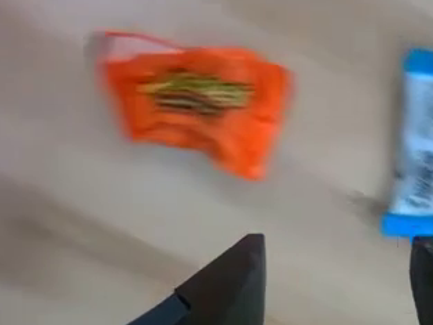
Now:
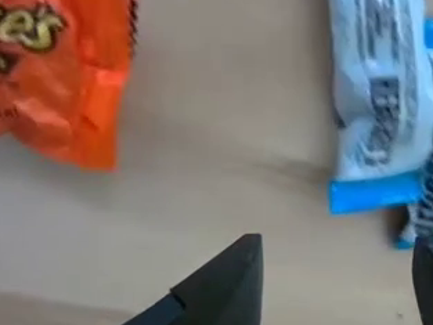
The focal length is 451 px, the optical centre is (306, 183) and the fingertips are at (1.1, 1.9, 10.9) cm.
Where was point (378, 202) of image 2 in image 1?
[415, 233]
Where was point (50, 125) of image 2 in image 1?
[229, 150]
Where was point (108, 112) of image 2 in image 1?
[263, 147]
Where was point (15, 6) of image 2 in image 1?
[230, 83]
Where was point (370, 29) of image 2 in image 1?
[427, 122]
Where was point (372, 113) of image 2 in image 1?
[420, 173]
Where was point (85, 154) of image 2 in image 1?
[243, 169]
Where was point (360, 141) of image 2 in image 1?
[410, 190]
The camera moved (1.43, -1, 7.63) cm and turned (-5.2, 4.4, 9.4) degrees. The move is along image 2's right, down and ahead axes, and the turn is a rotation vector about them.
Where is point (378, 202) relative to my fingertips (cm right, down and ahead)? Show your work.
Same point in image 1: (415, 233)
Lens distortion: small
With the camera's turn undone = (415, 233) rotated by (5.2, -4.4, -9.4) degrees = (382, 176)
Parallax in y = 176 - 202 = -26 px
Pixels from centre = 176 - 183 = -7 px
Depth = (focal length × move down - pixels from centre × move ahead) / parallax = (451 × (-1) - (-7) × 7.63) / (-26) = (-451 - (-53.41)) / (-26) = -397.59 / (-26) = 15.3 cm
Right of the camera = (x - centre x) × depth / focal length = (378 - 306) × 15.3 / 451 = 2.4 cm
Down from the camera = (y - centre y) × depth / focal length = (202 - 183) × 15.3 / 451 = 0.6 cm
Offset = (right, down, depth) - fingertips = (2.4, 0.6, 15.3) - (1.1, 1.9, 10.9) = (1.3, -1.3, 4.4) cm
Would the fingertips close on that exact spot? no
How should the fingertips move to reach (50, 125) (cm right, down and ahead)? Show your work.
Same point in image 1: (229, 150)
Lens distortion: small
With the camera's turn undone = (229, 150) rotated by (5.2, -4.4, -9.4) degrees = (184, 124)
Parallax in x = 184 - 50 = 134 px
Pixels from centre = 184 - 306 = -122 px
Depth = (focal length × move right - pixels from centre × move ahead) / parallax = (451 × 1.43 - (-122) × 7.63) / 134 = (644.93 - (-930.86)) / 134 = 1575.79 / 134 = 11.8 cm
Right of the camera = (x - centre x) × depth / focal length = (50 - 306) × 11.8 / 451 = -6.7 cm
Down from the camera = (y - centre y) × depth / focal length = (125 - 183) × 11.8 / 451 = -1.5 cm
Offset = (right, down, depth) - fingertips = (-6.7, -1.5, 11.8) - (1.1, 1.9, 10.9) = (-7.8, -3.4, 0.9) cm
Would the fingertips close on that exact spot? no
